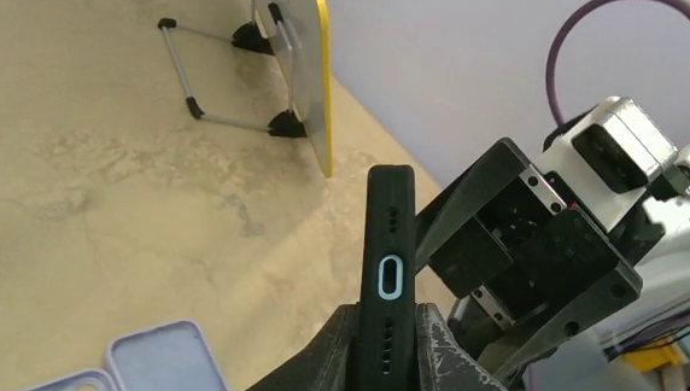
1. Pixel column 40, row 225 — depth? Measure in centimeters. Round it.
about 44cm
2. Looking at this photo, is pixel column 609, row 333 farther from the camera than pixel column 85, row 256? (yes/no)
yes
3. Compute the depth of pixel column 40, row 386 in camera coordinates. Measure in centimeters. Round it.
about 36cm
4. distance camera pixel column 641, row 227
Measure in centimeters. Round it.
about 38cm
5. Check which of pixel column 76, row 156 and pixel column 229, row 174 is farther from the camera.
pixel column 229, row 174
